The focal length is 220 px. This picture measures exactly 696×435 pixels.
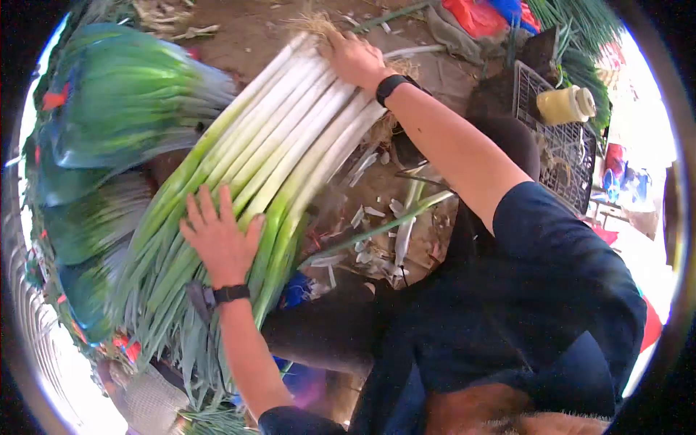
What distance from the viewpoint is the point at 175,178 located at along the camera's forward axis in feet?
1.13

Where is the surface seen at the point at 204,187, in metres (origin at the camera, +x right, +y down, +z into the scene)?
(-0.245, -0.052, 0.343)

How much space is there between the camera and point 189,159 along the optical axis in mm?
349

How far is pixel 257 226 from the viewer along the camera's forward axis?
0.36 m

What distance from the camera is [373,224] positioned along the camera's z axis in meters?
0.78

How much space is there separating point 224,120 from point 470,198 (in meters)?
0.43

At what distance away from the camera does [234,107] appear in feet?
1.14

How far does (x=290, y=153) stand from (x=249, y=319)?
28.0 centimetres

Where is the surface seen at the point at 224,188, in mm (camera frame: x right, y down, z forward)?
(-198, -48, 339)

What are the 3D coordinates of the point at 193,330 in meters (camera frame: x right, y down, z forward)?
(-0.305, 0.235, 0.340)

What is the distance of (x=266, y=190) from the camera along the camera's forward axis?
14.09 inches

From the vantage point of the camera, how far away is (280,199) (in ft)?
1.22

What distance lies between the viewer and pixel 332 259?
2.656ft

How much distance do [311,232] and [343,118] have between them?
0.51 metres

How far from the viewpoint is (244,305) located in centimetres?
31.0

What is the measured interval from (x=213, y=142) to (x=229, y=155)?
0.05 meters

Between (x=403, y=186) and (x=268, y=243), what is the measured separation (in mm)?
524
